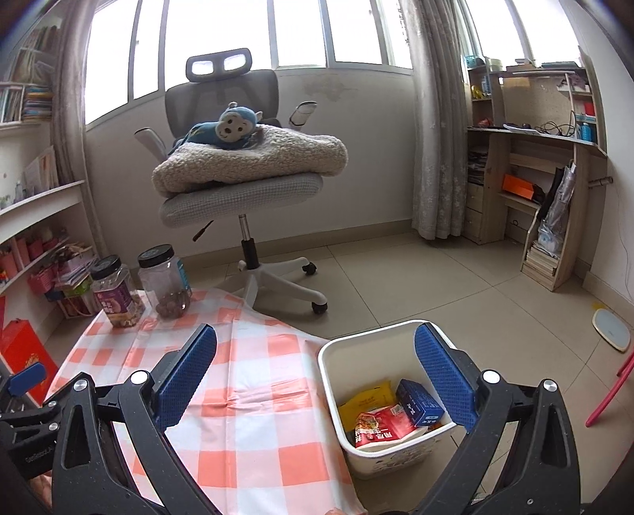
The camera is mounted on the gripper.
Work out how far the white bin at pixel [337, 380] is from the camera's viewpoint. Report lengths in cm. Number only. 41.3
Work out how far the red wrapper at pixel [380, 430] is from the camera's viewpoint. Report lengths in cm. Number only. 35.8
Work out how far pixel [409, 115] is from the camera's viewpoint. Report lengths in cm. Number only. 125.6
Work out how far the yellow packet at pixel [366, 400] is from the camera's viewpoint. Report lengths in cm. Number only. 43.3
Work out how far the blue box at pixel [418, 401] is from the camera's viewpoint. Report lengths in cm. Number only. 36.8
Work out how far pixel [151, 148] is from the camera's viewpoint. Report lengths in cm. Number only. 63.8
